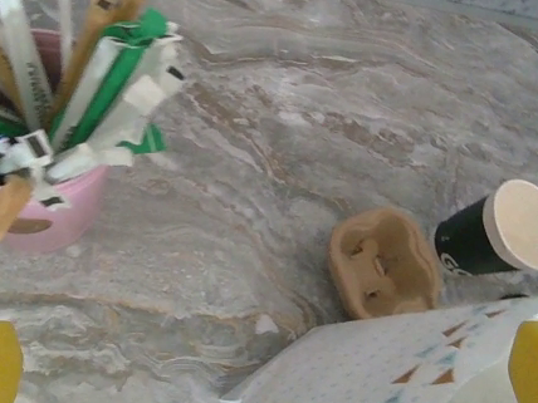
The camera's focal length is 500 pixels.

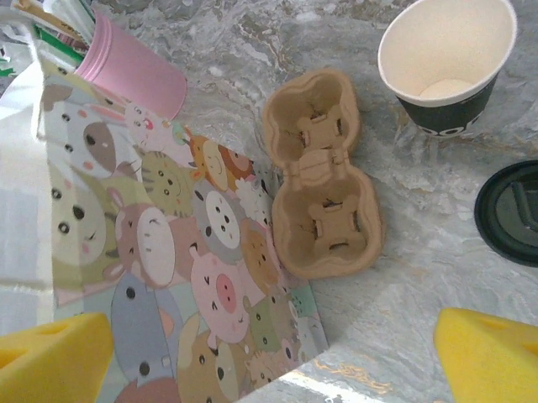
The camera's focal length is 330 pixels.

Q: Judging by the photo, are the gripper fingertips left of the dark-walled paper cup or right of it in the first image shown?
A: left
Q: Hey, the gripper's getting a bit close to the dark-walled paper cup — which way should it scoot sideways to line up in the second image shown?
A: right
